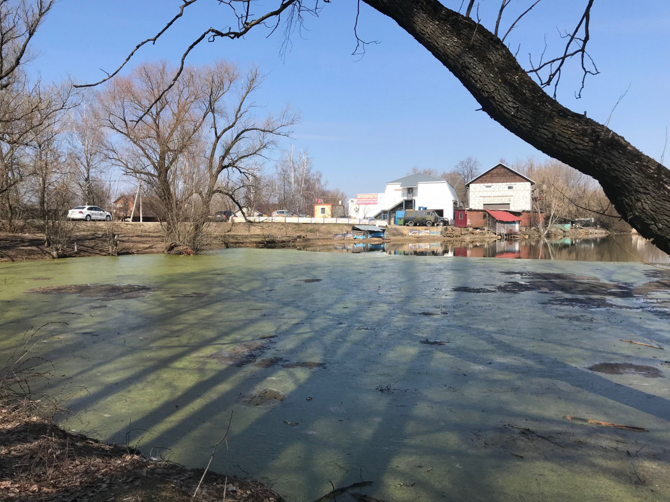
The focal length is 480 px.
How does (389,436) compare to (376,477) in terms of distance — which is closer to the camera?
(376,477)

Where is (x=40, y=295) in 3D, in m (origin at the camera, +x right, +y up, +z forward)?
(-5.68, -0.86, 9.35)

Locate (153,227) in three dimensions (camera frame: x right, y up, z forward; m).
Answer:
(-9.69, 1.25, 25.88)

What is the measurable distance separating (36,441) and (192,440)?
993 millimetres

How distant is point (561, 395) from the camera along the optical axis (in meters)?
4.31

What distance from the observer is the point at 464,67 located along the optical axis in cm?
218

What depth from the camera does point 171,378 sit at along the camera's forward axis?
15.7ft

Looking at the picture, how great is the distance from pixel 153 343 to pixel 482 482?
14.8ft

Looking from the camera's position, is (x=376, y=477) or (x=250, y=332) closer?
(x=376, y=477)

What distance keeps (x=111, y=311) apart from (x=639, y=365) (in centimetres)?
746

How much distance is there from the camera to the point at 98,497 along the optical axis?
7.06ft

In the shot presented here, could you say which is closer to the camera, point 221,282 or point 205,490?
point 205,490

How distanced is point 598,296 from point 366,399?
24.0ft

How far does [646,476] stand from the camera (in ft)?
9.66

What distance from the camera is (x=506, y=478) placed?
2.94 meters

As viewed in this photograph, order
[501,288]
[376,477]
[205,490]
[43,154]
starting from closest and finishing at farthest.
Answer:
[205,490], [376,477], [501,288], [43,154]

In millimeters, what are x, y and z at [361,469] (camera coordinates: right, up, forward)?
(165, -1371, 3035)

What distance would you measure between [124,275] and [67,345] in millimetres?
7297

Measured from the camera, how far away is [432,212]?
48219 mm

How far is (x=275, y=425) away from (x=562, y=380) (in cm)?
286

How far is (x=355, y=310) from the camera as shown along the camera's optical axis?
324 inches

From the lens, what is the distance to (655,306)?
8.51 metres

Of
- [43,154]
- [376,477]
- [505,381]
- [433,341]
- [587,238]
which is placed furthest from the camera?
[587,238]
